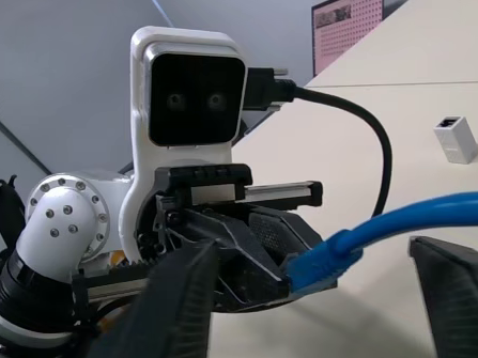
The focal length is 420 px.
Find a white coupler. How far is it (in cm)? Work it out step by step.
Position in the image: (456, 138)
Edge pixels: (446, 116), (467, 164)
Span in pixels = sqrt((467 - 446)**2 + (164 - 116)**2) = 52 px
Real span ~ 3.9 cm
Depth = focal length * real span / span in pixels = 420 * 3.9 / 52 = 31.5 cm
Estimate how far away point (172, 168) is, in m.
0.176
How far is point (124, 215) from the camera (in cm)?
18.6
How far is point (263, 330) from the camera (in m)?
0.308
